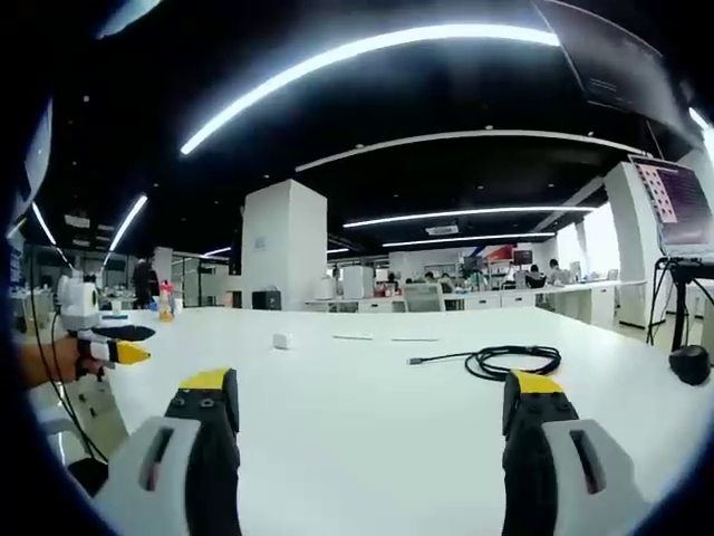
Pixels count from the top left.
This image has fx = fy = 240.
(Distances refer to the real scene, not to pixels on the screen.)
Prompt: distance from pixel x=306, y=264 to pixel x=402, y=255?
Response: 3.09 m

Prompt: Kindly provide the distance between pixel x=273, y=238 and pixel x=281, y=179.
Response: 1.04 m

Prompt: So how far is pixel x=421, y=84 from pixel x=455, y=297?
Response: 2.39 m

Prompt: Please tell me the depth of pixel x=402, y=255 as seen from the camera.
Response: 6.16 m

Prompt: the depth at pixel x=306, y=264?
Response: 3.73 m

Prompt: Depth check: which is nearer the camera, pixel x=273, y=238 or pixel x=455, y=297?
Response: pixel x=455, y=297

